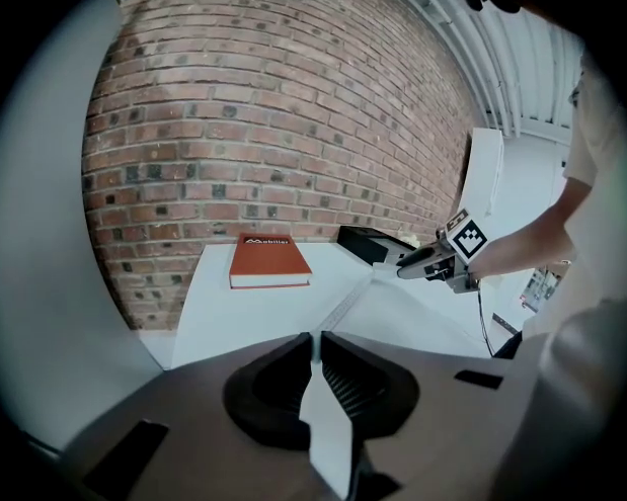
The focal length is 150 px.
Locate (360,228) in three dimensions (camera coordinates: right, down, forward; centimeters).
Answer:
(20.5, -9.9, 65.6)

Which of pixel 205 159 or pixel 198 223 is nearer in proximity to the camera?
pixel 205 159

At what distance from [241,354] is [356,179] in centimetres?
65.0

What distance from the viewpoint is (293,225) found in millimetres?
546

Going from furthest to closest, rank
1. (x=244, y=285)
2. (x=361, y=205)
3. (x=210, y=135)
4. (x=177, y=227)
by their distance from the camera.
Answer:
(x=361, y=205), (x=177, y=227), (x=210, y=135), (x=244, y=285)

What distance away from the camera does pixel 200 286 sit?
0.26 meters

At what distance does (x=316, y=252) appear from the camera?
1.718 feet

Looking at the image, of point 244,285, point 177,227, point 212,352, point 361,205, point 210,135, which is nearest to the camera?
point 212,352

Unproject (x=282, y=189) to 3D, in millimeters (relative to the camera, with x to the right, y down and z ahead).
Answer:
(-102, -200, 476)

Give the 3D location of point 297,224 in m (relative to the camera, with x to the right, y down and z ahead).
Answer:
(-0.059, -0.096, 0.552)

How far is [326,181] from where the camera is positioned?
1.741ft

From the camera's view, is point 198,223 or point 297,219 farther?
point 297,219

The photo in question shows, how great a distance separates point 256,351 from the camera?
73 millimetres

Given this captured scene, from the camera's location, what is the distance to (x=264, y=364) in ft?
0.20

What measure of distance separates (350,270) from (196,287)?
395 mm

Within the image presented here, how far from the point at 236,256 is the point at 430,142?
1.16 m

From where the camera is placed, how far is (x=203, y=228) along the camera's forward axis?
412 millimetres

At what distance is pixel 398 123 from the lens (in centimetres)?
54.1

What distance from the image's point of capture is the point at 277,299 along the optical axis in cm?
28.2

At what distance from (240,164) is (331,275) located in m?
0.41

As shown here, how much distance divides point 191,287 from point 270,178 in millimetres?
374

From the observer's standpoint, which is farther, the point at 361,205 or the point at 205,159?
the point at 361,205

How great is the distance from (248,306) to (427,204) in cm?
117.9
